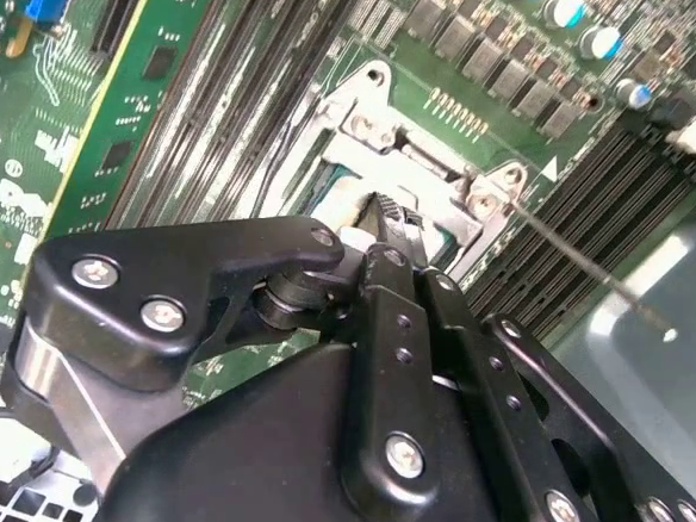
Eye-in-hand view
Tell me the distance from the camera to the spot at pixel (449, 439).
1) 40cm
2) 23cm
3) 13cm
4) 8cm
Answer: 4
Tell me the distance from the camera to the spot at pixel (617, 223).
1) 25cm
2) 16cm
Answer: 2
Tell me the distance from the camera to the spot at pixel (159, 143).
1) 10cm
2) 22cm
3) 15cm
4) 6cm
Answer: 3
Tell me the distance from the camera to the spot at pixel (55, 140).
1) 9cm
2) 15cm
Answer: 2
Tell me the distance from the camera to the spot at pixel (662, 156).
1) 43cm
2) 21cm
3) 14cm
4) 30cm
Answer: 3
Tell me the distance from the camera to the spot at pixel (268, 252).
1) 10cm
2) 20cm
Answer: 1
